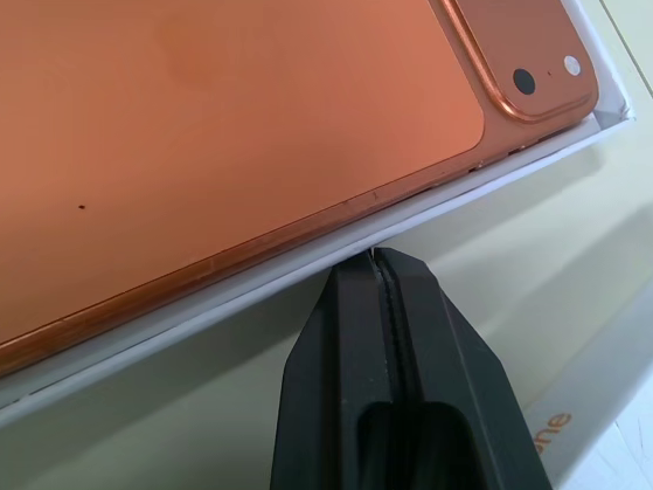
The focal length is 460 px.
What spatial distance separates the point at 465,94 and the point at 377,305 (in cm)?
5.7

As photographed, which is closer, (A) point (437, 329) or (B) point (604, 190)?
(A) point (437, 329)

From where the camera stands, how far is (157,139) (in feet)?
0.250

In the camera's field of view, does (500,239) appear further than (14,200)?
Yes

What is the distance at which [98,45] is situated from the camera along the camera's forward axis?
7.4cm

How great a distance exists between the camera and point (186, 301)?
0.075m

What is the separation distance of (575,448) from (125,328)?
3.42 inches

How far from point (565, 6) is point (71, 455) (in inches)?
6.13

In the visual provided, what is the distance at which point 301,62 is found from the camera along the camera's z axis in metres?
0.088

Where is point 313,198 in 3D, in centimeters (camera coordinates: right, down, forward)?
(-0.2, -0.8, 8.2)

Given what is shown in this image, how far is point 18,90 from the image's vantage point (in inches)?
2.72

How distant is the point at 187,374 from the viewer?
88 millimetres

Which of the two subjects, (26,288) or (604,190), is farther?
(604,190)

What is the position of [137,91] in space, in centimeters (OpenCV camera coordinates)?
(-3.2, -2.6, 7.7)

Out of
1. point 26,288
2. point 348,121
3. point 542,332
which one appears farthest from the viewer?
point 542,332

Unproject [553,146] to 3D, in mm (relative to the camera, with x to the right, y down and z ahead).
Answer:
(57, -25, 114)

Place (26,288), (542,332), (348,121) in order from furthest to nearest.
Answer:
(542,332), (348,121), (26,288)

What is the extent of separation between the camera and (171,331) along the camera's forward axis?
7.4 centimetres

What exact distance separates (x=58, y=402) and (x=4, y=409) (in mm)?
14

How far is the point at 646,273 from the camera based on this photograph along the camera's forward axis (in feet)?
0.474

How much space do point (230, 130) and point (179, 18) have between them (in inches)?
0.90

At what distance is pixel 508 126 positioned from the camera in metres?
0.105
